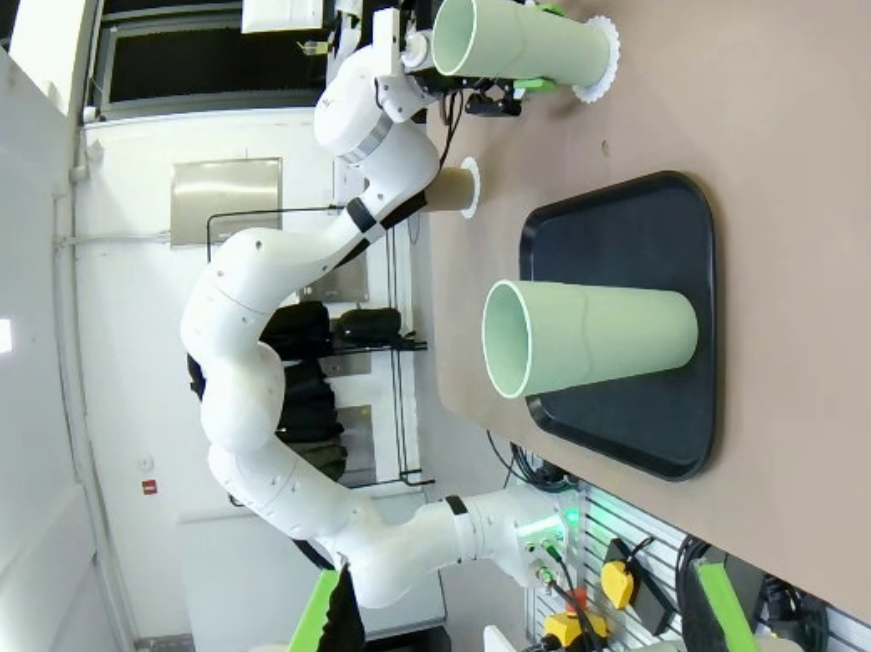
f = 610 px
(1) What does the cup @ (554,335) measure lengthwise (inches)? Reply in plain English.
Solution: The span of the cup @ (554,335) along its longest direction is 6.8 in.
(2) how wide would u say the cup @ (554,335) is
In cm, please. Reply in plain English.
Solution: Edge to edge, the cup @ (554,335) spans 7.2 cm.
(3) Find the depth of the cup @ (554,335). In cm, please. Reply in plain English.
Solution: The estimated depth of the cup @ (554,335) from the camera is 40.9 cm.
